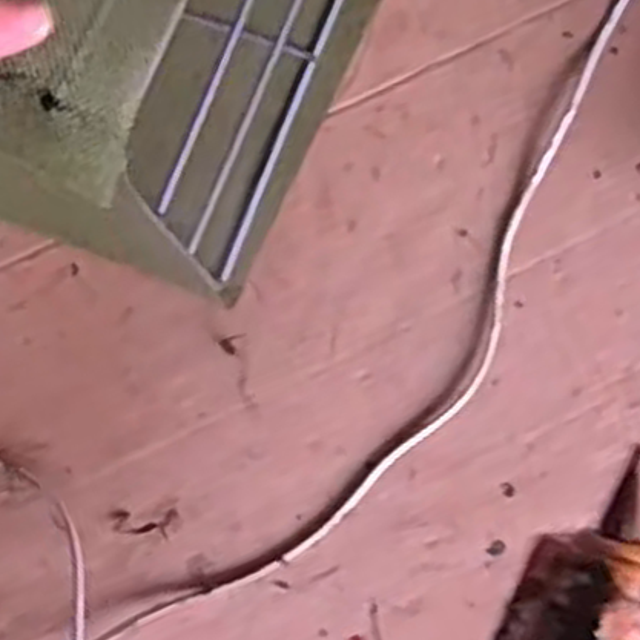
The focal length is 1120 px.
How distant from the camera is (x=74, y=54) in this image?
0.341 m

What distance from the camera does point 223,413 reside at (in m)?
0.587

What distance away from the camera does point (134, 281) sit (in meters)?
0.601

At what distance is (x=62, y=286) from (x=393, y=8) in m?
0.237

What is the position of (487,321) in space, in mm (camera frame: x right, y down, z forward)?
(88, 1, 586)

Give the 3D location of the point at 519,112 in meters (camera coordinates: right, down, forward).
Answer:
(0.109, -0.114, 0.609)

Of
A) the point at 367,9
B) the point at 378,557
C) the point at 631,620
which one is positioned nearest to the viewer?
the point at 631,620

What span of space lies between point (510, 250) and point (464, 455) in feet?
0.365

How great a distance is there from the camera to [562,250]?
1.942 feet

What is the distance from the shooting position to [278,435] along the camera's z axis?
1.919ft

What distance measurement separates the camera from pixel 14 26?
32.7cm

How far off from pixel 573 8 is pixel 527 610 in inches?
15.45

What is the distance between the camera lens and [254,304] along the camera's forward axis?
591mm

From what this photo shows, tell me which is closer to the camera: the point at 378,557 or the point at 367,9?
the point at 378,557

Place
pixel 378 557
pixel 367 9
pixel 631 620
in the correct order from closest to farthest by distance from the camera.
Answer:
1. pixel 631 620
2. pixel 378 557
3. pixel 367 9

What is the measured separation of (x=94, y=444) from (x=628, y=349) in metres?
0.281

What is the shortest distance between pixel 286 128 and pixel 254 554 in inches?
8.96

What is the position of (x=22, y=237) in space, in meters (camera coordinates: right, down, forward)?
(-0.157, -0.044, 0.610)

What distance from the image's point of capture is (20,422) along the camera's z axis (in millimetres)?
588

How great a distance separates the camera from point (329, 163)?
61.2cm

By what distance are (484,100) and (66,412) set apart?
27.7 centimetres
